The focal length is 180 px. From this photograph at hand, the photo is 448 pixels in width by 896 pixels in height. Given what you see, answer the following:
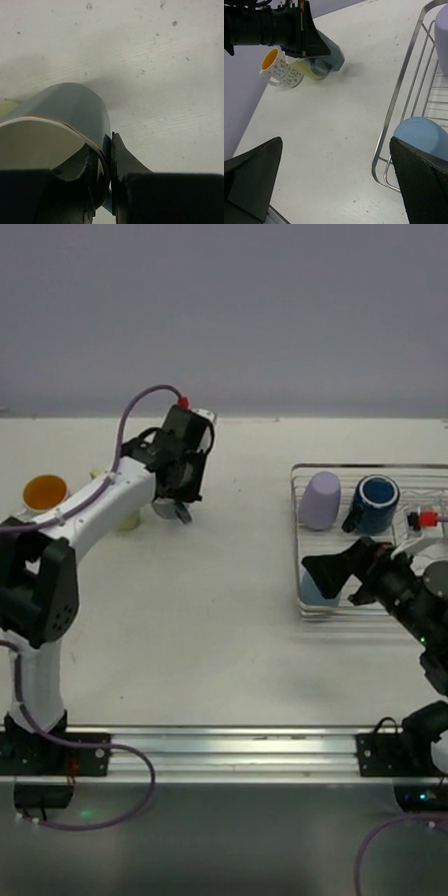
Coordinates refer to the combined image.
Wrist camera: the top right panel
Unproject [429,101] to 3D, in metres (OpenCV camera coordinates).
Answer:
(0.178, -0.020, 0.349)

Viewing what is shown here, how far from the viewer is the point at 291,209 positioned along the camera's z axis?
17.50 inches

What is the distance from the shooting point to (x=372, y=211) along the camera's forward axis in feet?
1.08

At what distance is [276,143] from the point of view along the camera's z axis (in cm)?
13.4

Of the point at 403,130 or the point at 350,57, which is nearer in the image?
the point at 403,130

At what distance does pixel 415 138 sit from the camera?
0.21 m

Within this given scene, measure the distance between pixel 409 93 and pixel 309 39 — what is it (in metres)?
0.22

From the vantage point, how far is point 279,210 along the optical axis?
1.528ft

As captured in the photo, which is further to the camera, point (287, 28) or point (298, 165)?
point (298, 165)

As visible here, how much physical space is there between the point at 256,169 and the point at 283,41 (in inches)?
11.33

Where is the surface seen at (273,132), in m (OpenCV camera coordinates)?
(-0.215, 0.071, 0.627)

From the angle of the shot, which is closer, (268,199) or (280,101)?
(268,199)

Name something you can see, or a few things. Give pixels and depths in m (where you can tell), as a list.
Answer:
- dish rack (403,107): 0.378 m
- yellow-green cup (307,72)
- light blue cup (428,140): 0.198 m
- grey cup (331,56): 0.431 m
- orange-inside mug (279,69): 0.589 m

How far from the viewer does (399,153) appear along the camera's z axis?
4.95 inches

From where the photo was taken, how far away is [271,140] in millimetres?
128

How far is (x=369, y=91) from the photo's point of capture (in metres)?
0.45

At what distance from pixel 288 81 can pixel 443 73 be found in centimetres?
46.3

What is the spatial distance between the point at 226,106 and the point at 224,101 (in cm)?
2.0
